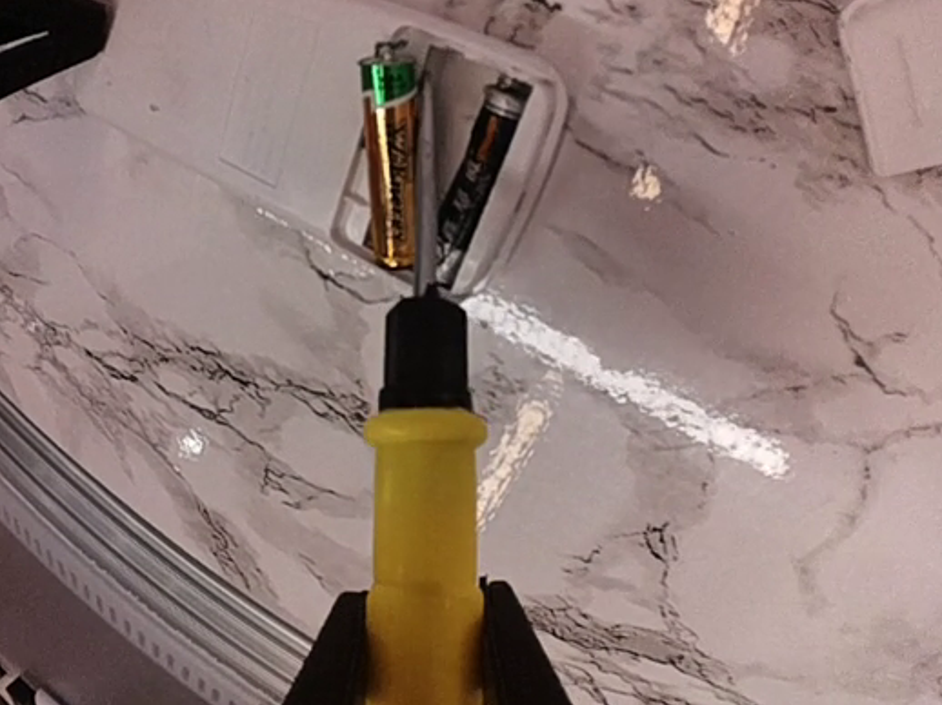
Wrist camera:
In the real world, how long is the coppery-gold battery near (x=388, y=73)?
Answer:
1.7 inches
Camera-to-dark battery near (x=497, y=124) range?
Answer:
4.5 inches
